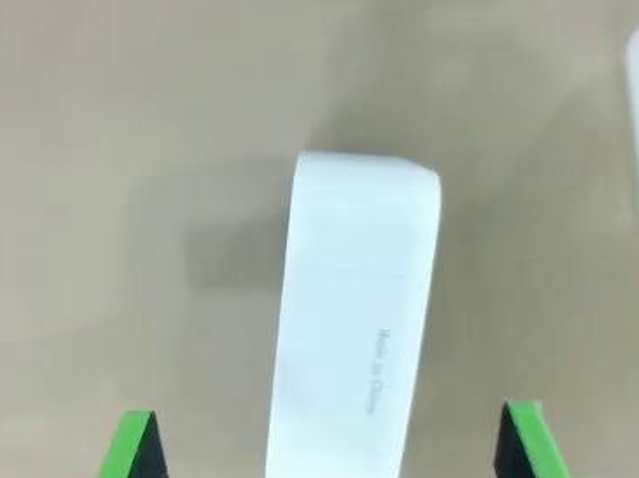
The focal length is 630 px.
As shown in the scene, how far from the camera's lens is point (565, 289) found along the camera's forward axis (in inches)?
10.61

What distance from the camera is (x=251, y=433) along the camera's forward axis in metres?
0.28

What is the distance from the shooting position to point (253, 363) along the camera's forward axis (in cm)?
27.7

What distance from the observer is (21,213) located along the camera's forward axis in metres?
0.26

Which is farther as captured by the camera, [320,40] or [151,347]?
[151,347]

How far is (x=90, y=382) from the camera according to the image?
27.9 centimetres

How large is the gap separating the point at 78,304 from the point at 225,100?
11.3cm

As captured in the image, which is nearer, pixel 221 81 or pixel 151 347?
pixel 221 81

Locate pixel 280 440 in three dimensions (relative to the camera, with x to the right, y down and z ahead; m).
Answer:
(-0.013, 0.068, 0.205)

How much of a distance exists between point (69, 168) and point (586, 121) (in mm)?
227

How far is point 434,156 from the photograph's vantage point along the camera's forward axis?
25.9 centimetres

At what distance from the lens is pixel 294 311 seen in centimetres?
19.7

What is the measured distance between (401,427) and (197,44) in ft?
0.56

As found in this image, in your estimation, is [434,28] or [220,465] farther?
[220,465]

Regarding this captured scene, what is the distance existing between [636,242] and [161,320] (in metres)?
0.22

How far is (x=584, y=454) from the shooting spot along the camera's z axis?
0.936ft

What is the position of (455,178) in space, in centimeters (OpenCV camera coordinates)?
(5.7, -2.6, 26.1)

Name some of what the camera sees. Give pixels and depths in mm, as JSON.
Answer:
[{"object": "bare clock", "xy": [354, 337], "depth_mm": 199}]
